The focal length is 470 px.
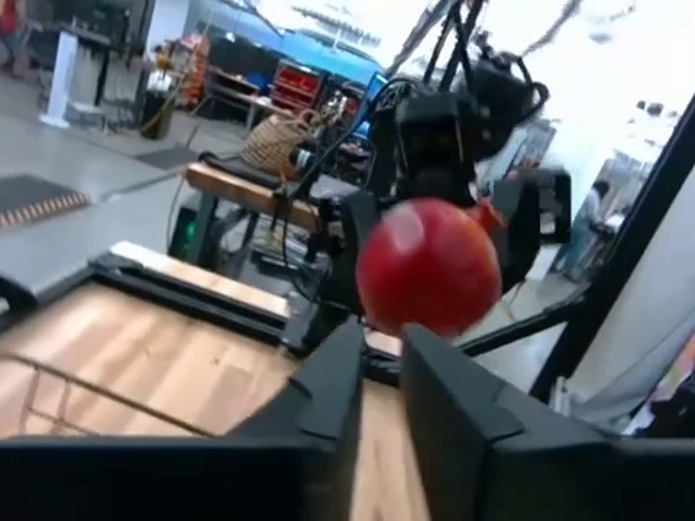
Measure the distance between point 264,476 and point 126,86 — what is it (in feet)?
19.908

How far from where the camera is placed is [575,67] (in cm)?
432.8

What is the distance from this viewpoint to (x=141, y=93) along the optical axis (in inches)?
206.69

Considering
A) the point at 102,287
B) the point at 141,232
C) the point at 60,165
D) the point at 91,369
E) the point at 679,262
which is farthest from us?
the point at 60,165

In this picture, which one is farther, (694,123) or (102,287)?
(102,287)

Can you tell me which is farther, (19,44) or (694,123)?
(19,44)

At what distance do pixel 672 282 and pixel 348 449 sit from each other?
10.526 feet

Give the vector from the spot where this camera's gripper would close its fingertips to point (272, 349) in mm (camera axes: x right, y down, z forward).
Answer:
(-123, 115, 601)

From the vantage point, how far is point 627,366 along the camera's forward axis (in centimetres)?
276.5

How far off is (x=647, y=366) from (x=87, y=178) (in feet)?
13.513

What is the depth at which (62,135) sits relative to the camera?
15.096 ft

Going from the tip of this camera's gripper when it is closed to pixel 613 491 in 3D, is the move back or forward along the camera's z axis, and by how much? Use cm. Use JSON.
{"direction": "back", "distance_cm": 7.1}

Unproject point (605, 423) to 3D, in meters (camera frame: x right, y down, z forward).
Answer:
(1.574, 0.994, 2.834)

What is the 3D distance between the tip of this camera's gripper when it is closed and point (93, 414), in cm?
47.0

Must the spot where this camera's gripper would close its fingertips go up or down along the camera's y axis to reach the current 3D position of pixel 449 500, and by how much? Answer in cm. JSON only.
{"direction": "down", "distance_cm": 1.9}

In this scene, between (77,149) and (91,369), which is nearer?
(91,369)

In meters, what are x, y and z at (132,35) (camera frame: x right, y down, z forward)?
(-2.343, -2.449, 5.071)

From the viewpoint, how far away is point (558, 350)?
0.711 m

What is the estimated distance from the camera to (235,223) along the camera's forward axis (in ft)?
8.063

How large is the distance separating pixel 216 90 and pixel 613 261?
5266 mm

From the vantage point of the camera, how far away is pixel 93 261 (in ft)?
2.362

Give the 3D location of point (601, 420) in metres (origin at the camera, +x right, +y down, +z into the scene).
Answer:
(1.551, 0.979, 2.842)

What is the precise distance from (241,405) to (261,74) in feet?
16.887

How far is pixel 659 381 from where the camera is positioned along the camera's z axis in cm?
258.1

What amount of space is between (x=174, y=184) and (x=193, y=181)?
2.945 metres

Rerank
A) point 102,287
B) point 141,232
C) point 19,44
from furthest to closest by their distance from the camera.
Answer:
point 19,44, point 141,232, point 102,287

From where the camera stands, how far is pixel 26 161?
3546mm
